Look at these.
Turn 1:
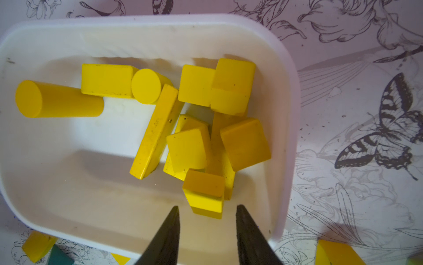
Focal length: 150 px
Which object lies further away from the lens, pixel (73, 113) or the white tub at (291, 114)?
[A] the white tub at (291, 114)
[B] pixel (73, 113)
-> B
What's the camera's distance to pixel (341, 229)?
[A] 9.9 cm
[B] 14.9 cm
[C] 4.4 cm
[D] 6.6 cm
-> B
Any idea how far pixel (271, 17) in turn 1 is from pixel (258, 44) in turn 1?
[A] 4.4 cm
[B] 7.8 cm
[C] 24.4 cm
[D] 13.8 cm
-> B
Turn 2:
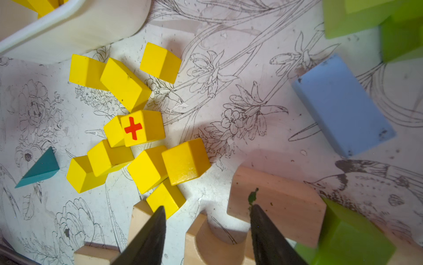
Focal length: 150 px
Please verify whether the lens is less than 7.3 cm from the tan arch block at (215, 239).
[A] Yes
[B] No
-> B
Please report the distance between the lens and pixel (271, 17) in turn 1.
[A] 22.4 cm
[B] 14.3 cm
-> B
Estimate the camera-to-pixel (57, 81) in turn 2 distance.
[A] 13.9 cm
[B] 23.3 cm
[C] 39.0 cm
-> B
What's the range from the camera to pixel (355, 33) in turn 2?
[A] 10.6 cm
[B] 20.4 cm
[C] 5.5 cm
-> A
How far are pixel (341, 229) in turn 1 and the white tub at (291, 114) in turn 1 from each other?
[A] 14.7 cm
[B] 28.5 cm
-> A
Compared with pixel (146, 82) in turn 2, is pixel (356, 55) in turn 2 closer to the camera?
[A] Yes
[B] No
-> A
